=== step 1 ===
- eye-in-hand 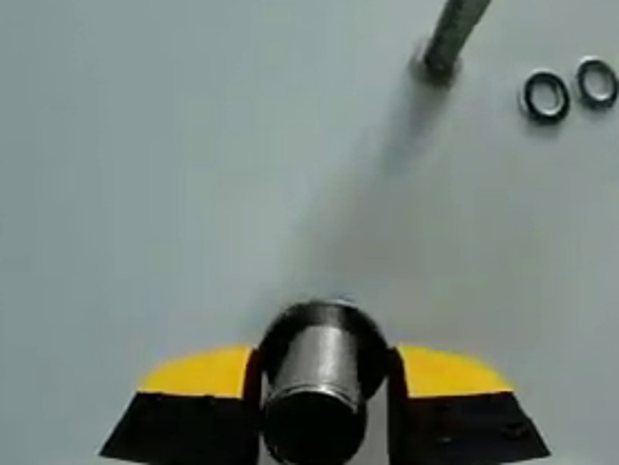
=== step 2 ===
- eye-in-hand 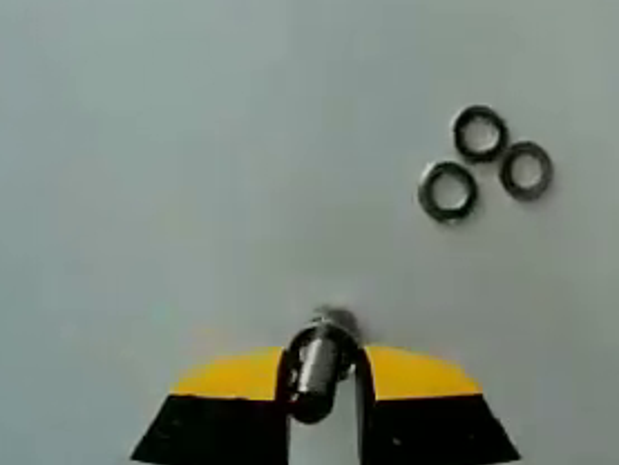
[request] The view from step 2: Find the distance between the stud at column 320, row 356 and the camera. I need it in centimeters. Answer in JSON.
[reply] {"estimate_cm": 11.8}
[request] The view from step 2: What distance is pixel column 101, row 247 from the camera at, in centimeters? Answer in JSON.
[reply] {"estimate_cm": 16.7}
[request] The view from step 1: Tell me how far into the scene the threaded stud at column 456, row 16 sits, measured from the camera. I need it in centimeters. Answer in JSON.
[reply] {"estimate_cm": 9.8}
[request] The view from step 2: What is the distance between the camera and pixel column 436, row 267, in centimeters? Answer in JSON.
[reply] {"estimate_cm": 15.0}
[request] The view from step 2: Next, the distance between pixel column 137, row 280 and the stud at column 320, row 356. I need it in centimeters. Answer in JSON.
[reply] {"estimate_cm": 8.1}
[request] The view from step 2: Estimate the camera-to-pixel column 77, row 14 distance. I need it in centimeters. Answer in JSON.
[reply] {"estimate_cm": 16.1}
